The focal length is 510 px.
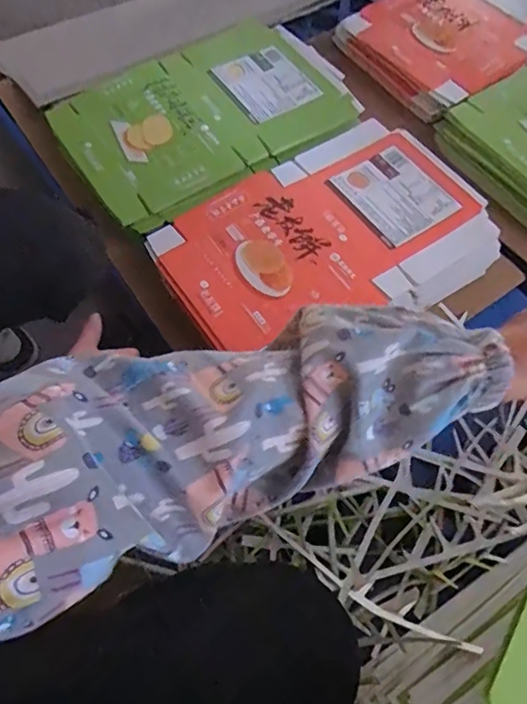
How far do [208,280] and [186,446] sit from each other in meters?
0.471

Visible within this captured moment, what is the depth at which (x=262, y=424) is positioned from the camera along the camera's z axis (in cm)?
28.1

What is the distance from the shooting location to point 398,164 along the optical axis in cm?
82.0

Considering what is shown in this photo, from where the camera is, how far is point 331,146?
0.837 m

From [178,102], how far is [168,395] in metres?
0.740

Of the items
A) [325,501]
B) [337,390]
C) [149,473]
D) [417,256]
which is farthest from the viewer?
[417,256]

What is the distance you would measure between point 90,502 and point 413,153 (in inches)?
31.34

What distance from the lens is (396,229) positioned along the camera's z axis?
2.484ft

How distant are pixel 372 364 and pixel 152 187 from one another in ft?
1.988

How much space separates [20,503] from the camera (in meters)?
0.199

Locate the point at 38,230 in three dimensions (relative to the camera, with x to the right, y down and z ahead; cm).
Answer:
(-26.8, -14.4, 60.8)

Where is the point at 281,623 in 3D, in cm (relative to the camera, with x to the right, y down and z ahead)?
(1.6, 22.9, 43.1)

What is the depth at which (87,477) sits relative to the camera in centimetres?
21.6

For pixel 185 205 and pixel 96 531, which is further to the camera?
pixel 185 205

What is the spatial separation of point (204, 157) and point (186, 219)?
0.382 feet

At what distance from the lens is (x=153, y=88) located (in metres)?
0.862

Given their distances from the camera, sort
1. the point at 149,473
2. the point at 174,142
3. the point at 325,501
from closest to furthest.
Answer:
the point at 149,473 → the point at 325,501 → the point at 174,142

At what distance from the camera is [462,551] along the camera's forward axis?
0.655m

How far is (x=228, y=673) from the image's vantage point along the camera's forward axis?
41.7 cm

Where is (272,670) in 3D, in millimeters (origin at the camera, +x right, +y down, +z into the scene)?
(7, 259, 416)

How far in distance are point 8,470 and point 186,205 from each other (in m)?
0.653

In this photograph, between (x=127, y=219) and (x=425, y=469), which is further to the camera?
(x=127, y=219)

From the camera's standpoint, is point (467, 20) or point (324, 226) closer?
point (324, 226)
